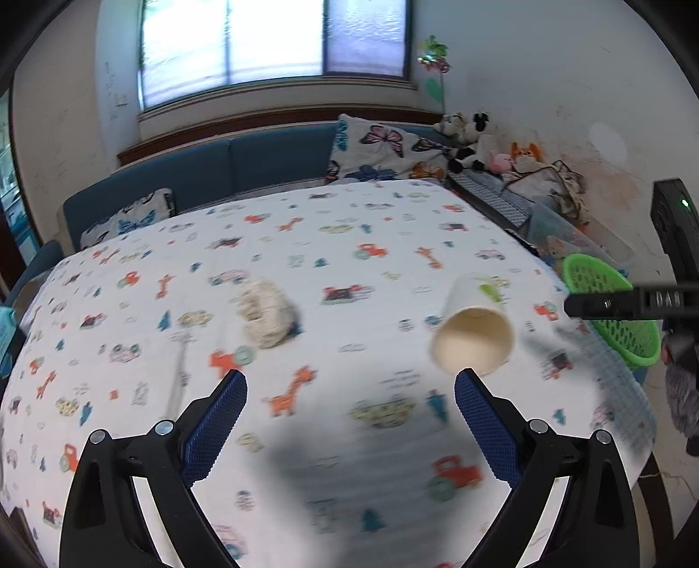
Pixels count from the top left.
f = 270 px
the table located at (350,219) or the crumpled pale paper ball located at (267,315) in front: crumpled pale paper ball
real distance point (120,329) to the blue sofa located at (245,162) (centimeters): 104.2
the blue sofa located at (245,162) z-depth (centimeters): 104.1
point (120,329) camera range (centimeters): 24.6
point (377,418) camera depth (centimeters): 19.4
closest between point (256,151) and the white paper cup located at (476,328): white paper cup located at (476,328)
